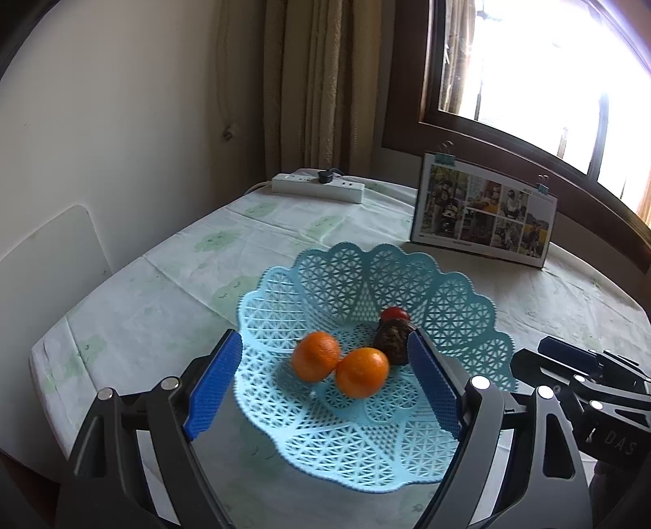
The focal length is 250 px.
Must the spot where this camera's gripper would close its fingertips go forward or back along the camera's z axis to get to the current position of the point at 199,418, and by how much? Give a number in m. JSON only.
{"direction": "back", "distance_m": 0.069}

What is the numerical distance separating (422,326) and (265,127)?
0.757 meters

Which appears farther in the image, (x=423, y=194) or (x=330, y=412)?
(x=423, y=194)

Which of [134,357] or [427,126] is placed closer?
[134,357]

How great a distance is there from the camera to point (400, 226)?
412 mm

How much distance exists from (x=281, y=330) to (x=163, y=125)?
61.5 centimetres

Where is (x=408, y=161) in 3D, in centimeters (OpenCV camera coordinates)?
(28.9, -35.6, 76.0)

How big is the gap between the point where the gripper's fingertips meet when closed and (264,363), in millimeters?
68

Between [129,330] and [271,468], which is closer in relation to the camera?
[271,468]

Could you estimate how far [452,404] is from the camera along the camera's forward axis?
6.4 cm

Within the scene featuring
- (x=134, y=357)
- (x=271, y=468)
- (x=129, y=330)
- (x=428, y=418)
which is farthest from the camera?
(x=129, y=330)

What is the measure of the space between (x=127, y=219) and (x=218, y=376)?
625 mm

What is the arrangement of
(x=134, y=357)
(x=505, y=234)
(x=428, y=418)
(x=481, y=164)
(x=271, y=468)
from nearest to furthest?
1. (x=271, y=468)
2. (x=428, y=418)
3. (x=134, y=357)
4. (x=505, y=234)
5. (x=481, y=164)

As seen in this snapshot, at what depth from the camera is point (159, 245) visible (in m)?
0.323

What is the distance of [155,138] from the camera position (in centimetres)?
46.2

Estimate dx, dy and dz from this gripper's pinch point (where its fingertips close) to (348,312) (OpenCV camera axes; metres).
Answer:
(0.025, 0.010, 0.111)

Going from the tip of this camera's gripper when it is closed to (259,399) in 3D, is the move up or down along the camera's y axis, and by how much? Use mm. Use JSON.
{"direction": "down", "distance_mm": 48}

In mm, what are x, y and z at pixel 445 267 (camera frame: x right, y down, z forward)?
(174, 1, 326)

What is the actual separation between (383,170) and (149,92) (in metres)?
0.773

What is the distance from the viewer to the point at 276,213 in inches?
16.27

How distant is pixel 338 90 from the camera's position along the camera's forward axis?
23.70 inches

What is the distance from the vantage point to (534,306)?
0.874 feet

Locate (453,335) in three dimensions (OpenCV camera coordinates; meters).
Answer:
(0.121, 0.063, 0.204)

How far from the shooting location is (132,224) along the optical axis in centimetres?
49.7

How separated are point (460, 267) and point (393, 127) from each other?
60.7 cm

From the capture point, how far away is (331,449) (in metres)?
0.127

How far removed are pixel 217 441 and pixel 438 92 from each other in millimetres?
1034
